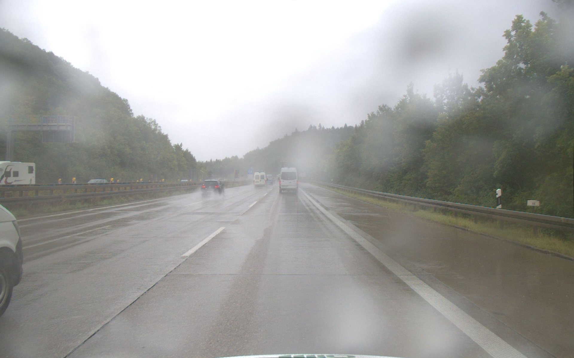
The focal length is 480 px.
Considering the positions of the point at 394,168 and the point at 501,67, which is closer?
the point at 501,67

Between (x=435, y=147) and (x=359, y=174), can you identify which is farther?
(x=359, y=174)

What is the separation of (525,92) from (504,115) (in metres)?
2.71

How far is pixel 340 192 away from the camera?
5022 centimetres

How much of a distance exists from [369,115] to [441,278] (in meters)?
67.0

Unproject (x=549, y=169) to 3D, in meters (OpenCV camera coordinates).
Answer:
(12.00, -0.29, 22.51)

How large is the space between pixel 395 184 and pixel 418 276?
1492 inches

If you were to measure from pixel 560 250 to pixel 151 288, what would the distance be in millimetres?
8372

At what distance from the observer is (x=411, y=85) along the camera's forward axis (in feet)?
167

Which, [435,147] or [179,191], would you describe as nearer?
[435,147]

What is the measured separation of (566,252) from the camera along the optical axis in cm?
990

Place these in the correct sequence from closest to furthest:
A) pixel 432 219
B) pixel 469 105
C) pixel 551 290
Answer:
pixel 551 290 → pixel 432 219 → pixel 469 105

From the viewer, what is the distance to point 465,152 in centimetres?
2629

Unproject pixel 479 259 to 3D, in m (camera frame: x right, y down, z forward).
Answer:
(3.70, 1.57, 9.48)

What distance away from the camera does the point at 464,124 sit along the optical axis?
28883 millimetres

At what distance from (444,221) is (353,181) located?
2120 inches

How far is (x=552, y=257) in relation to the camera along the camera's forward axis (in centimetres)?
1017

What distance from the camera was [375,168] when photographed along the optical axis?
55320mm

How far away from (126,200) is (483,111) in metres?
22.2

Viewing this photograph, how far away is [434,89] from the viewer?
3847 centimetres

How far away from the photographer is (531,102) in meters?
21.4

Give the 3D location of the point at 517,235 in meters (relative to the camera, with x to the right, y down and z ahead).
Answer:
(5.92, 1.49, 12.64)

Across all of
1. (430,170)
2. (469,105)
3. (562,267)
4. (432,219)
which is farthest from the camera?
(430,170)
